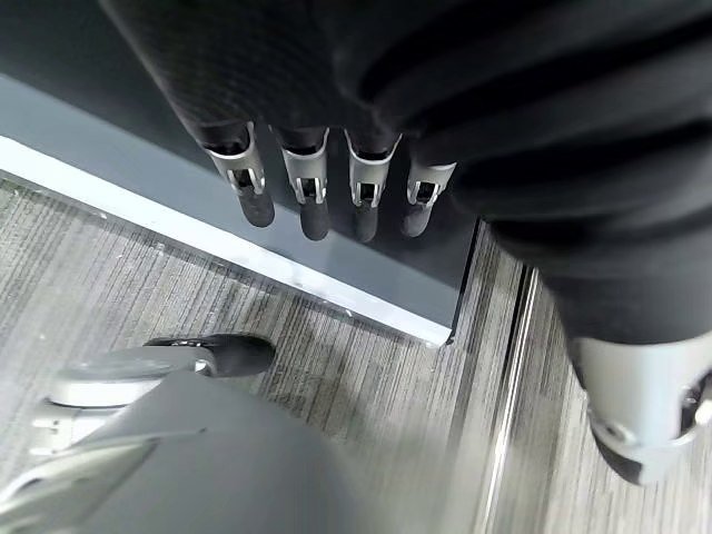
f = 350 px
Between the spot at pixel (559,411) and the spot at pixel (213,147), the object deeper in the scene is the spot at pixel (559,411).
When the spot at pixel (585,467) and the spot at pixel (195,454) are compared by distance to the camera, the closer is the spot at pixel (195,454).
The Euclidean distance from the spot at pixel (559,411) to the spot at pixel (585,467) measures 12 cm.
